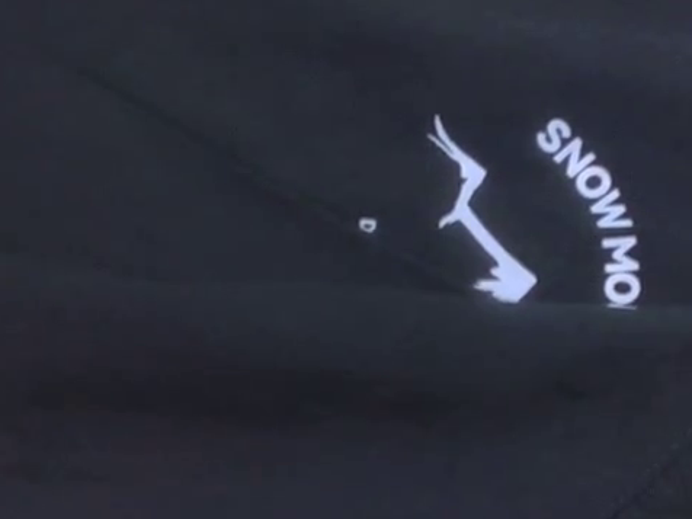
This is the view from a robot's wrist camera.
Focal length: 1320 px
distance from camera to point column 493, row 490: 319 millimeters.
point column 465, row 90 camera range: 362 millimeters.
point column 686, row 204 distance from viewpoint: 341 millimeters.
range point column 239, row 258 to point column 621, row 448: 111 millimeters.
